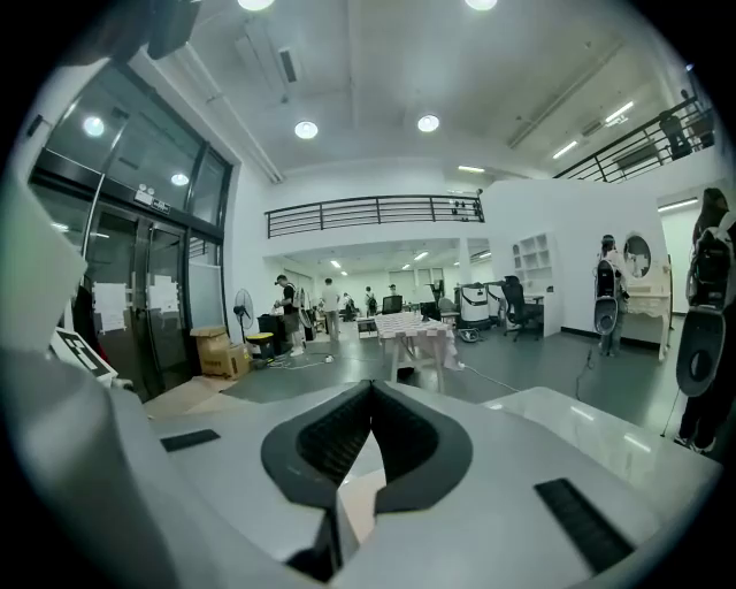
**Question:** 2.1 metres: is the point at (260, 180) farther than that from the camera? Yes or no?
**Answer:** Yes

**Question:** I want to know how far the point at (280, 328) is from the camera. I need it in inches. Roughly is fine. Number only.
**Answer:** 137

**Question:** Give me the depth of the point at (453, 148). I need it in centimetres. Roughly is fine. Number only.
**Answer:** 423

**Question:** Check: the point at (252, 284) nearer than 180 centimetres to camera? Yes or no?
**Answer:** No

